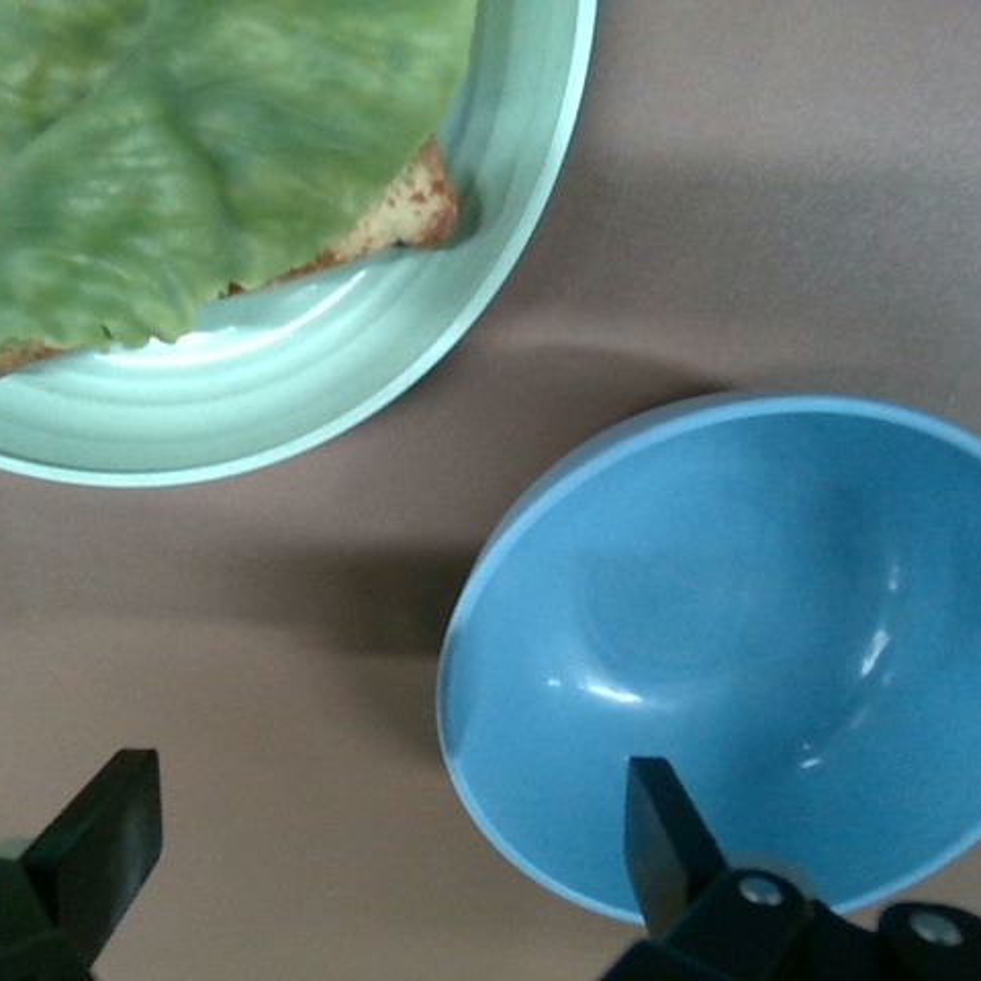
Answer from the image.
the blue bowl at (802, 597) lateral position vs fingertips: Right: 10.4cm
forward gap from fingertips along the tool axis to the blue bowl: 4.6cm
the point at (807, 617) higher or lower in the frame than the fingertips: Higher
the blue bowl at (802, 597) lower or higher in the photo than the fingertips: Higher
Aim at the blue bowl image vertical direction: Up
